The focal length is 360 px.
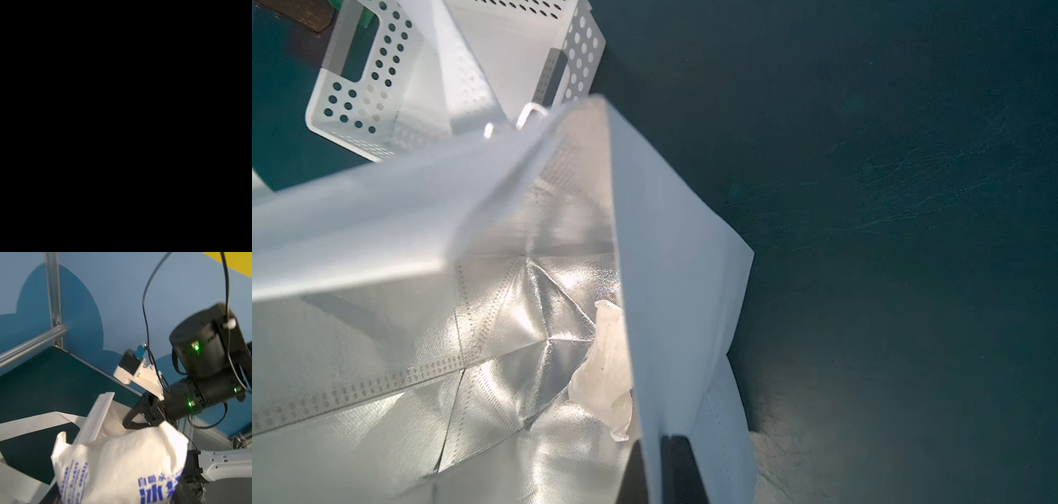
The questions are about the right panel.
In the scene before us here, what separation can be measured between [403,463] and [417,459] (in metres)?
0.011

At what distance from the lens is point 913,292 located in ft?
0.969

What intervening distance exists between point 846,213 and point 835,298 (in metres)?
0.067

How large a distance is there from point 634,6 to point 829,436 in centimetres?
43.1

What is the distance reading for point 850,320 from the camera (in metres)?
0.305

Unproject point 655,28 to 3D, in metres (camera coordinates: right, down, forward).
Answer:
(0.000, -0.218, 0.385)

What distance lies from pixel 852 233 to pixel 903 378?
11.4cm

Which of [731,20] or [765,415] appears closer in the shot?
[765,415]

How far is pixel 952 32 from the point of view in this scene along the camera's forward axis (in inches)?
12.11

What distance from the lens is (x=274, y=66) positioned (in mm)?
576

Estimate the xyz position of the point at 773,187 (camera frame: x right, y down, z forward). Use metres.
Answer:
(0.107, -0.055, 0.335)

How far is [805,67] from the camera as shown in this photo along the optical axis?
338mm

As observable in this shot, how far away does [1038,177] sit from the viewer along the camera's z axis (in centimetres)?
28.1

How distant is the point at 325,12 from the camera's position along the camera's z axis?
1.770 feet

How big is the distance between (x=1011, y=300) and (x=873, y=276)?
0.299 feet

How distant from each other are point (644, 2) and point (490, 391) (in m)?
0.389

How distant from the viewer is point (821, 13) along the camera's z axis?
0.339m

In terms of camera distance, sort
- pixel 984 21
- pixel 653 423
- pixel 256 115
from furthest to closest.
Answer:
pixel 256 115 → pixel 984 21 → pixel 653 423

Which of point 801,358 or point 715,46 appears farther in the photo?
point 715,46

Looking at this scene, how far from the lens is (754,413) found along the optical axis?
0.317 meters

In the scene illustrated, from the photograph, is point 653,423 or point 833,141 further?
point 833,141

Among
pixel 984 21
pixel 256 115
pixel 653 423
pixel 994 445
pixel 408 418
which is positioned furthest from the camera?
pixel 256 115

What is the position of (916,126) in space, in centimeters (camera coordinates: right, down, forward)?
(21.5, -9.7, 30.7)
